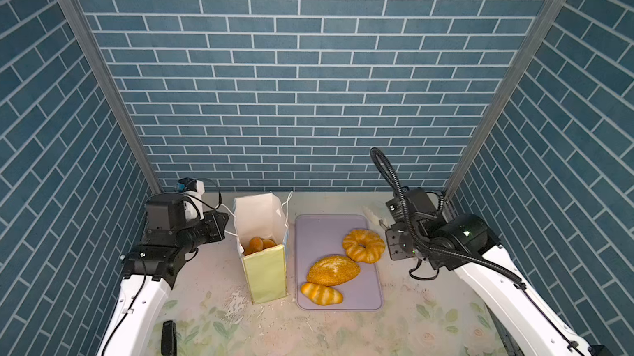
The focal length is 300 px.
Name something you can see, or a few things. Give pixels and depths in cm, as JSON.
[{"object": "small round striped bun", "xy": [259, 243], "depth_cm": 98.2}, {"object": "white paper gift bag", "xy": [257, 215], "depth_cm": 88.6}]
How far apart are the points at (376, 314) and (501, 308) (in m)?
0.514
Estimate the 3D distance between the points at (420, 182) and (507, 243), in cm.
42.1
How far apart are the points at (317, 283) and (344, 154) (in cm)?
49.9
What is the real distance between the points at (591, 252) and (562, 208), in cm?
12.5
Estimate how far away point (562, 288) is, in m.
0.746
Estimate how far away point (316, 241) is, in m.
1.083
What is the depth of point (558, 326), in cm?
41.2
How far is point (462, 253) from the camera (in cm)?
43.6
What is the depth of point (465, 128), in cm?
105.9
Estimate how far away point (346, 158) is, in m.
1.156
